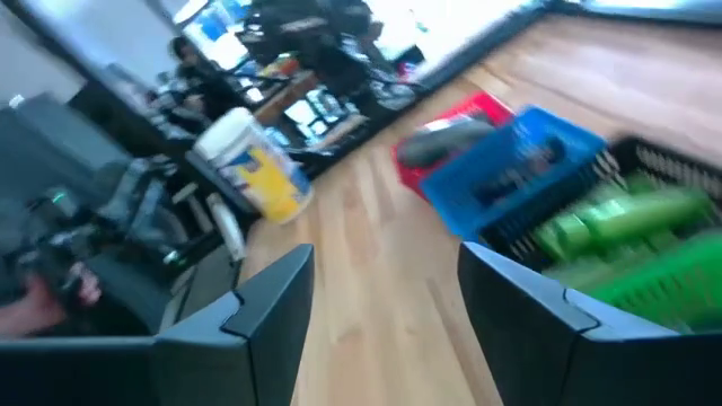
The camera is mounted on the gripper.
For the tool tip to get to the green basket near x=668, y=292, move it 18 centimetres to the right, 8 centimetres down and 10 centimetres forward.
